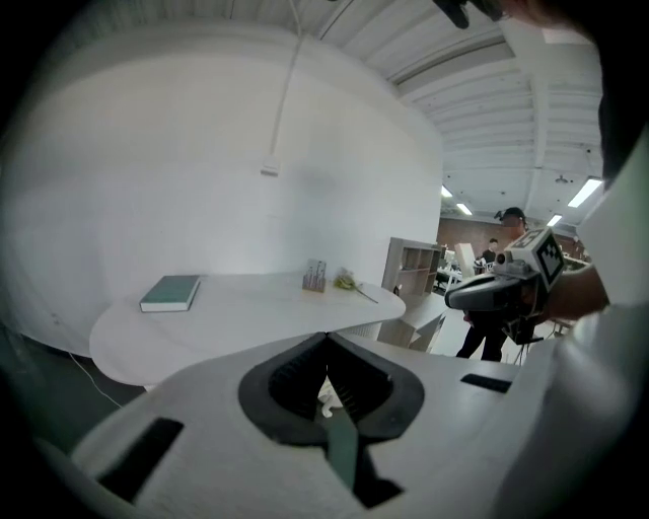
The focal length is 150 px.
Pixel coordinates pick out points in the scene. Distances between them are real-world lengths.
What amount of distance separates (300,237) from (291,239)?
0.179 ft

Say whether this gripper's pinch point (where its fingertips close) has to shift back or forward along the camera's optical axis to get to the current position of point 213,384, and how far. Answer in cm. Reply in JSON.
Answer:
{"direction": "back", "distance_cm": 6.6}

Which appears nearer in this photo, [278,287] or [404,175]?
[278,287]

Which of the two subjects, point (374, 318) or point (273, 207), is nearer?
point (374, 318)

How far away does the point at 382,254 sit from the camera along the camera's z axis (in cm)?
123.1

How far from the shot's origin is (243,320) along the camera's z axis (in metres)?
0.411

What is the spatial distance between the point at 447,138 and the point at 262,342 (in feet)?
9.596

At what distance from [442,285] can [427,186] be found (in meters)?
3.080

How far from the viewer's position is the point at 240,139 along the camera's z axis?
597mm

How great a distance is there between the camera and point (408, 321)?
1.078m

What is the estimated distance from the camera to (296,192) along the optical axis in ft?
2.614

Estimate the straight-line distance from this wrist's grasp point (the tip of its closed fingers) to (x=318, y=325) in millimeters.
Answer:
369

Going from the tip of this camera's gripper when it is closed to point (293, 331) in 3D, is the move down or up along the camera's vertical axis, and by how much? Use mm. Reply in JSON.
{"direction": "down", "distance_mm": 153}

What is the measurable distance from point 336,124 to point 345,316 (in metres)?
1.104

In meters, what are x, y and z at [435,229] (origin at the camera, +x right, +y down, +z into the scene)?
(1.369, -0.363, 1.636)

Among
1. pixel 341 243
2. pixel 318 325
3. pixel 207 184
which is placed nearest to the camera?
pixel 318 325

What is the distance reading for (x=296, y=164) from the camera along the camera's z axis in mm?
759

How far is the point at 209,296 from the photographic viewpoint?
492 mm

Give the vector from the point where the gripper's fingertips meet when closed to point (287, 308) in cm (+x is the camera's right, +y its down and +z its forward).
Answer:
(-13.9, 12.2, 40.4)

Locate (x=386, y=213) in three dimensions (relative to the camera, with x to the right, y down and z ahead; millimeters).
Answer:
(498, -366, 1151)

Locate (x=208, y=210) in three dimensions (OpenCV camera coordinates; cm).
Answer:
(-56.1, -23.5, 61.8)

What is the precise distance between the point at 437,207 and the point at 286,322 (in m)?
2.051

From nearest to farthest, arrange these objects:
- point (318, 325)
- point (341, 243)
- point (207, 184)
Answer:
point (318, 325)
point (207, 184)
point (341, 243)

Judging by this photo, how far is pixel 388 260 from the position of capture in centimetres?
125.3

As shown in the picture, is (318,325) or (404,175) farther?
(404,175)

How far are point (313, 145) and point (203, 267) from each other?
35.54 inches

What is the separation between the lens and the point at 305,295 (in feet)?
2.078
